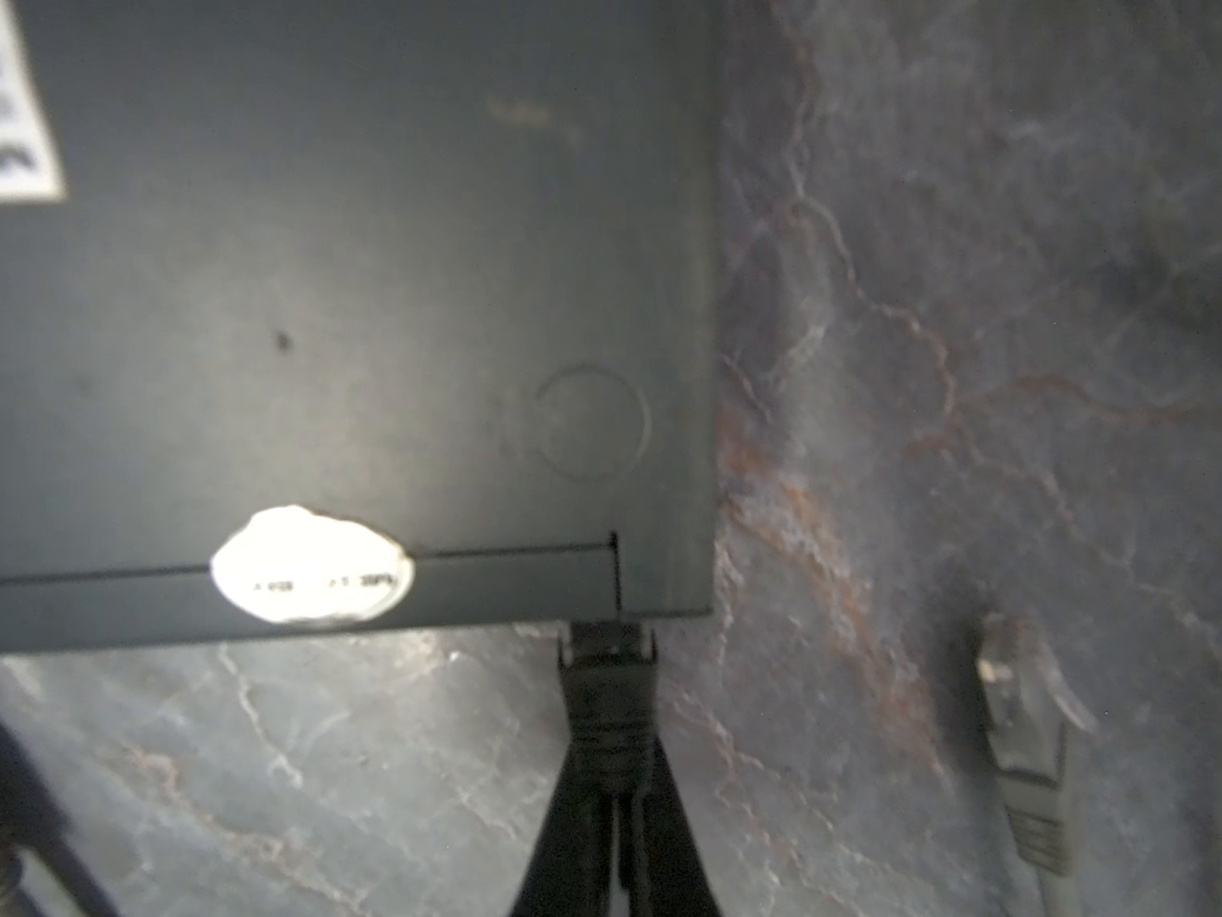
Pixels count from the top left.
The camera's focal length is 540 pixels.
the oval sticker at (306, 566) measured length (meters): 0.02
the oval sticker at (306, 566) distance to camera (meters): 0.05
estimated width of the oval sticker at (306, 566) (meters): 0.01
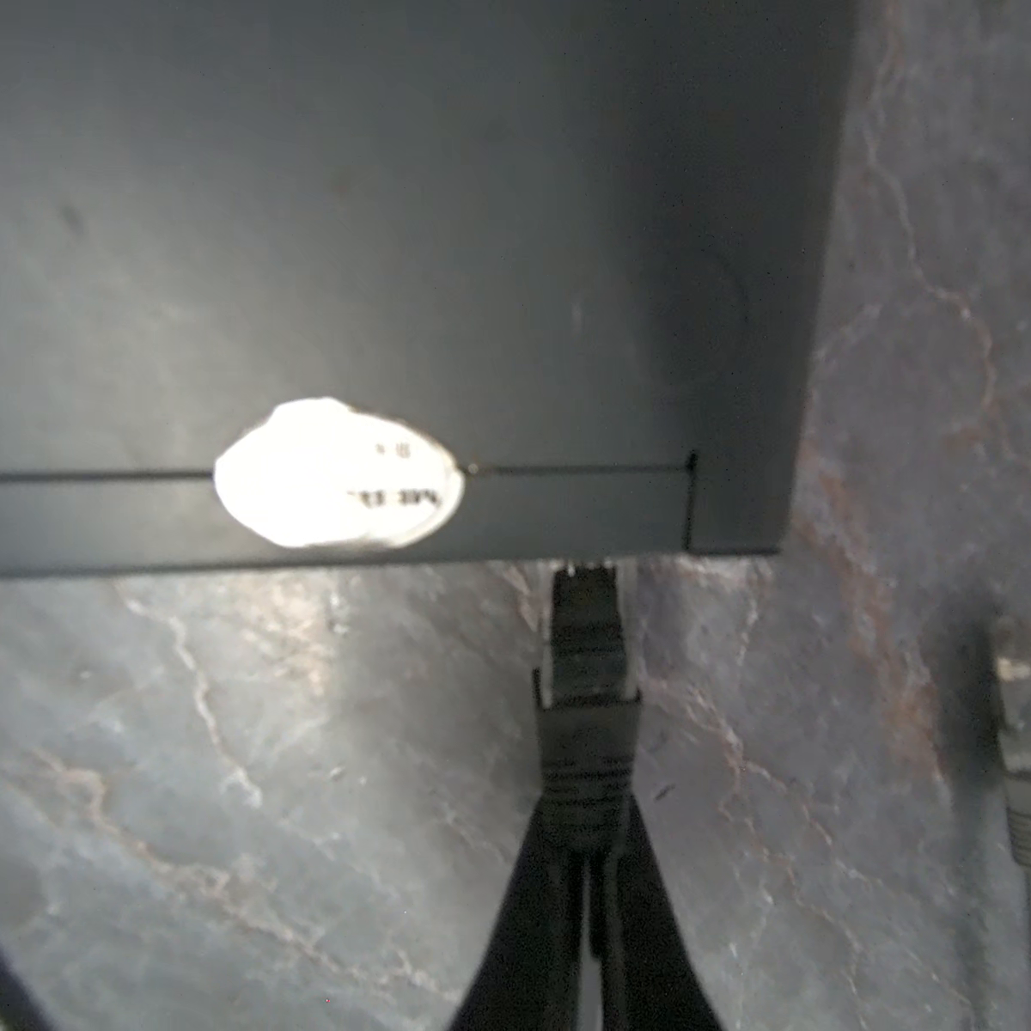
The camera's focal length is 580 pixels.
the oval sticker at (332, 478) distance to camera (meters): 0.05
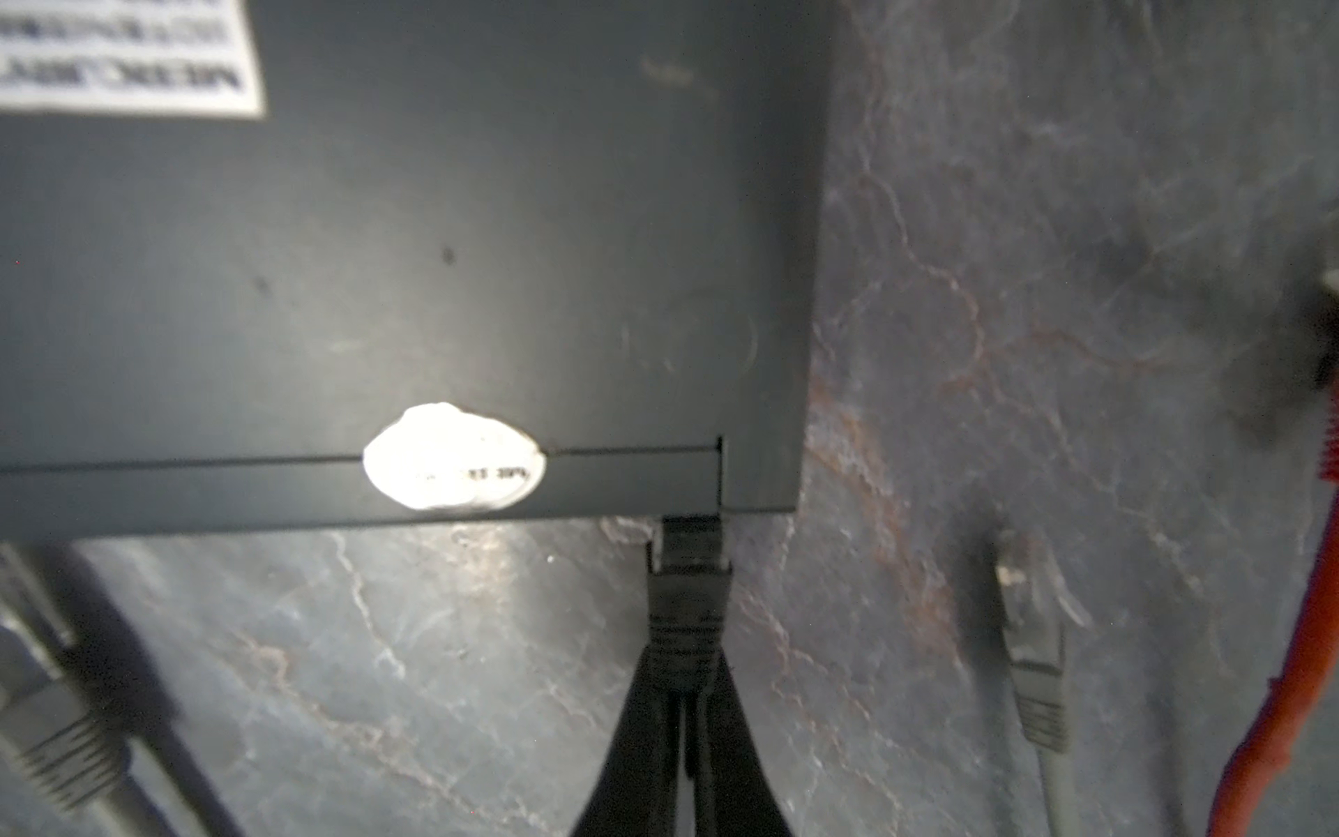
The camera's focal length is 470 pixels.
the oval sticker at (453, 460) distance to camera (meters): 0.06
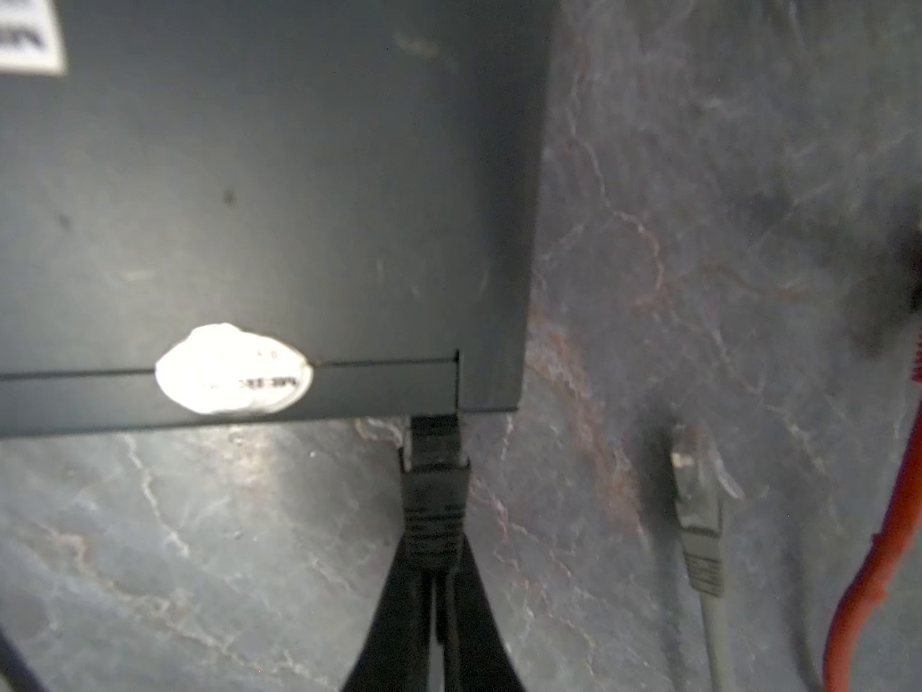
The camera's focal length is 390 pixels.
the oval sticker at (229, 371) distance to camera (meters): 0.06
